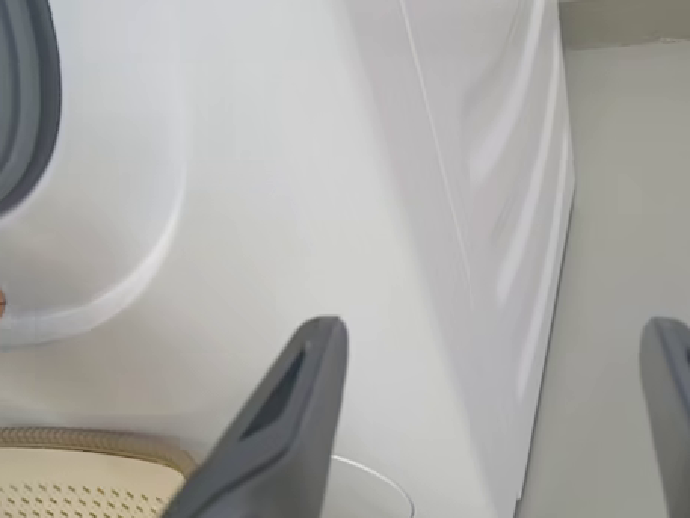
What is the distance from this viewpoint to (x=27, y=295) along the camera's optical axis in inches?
17.91

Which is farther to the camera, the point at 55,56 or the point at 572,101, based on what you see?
the point at 572,101

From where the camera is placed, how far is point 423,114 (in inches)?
12.36

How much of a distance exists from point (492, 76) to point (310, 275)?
6.48 inches

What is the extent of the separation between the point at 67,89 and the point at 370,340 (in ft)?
0.57

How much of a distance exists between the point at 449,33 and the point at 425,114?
0.05 metres

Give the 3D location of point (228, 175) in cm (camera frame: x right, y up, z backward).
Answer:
(-4.6, 3.4, -31.4)

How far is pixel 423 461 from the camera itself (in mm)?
425

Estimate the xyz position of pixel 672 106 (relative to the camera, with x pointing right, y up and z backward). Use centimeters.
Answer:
(38.1, 17.7, -80.8)

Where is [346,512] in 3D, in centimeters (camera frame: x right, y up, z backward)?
(0.3, -16.4, -49.4)

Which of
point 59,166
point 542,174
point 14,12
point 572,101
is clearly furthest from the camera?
point 572,101

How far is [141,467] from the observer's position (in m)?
0.49

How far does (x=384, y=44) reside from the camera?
27.4 centimetres

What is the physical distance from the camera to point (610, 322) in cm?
60.2

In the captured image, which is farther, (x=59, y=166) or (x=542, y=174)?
(x=542, y=174)

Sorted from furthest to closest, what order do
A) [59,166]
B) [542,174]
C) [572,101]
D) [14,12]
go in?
[572,101], [542,174], [59,166], [14,12]

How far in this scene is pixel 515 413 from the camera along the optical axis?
0.48m

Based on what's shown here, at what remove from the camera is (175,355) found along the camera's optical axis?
1.380 feet

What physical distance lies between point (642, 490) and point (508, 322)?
0.516 ft

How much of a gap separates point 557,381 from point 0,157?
0.41 metres

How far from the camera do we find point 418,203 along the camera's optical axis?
0.31 metres

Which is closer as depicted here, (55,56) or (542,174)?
(55,56)

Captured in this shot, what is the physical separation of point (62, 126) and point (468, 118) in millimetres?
190
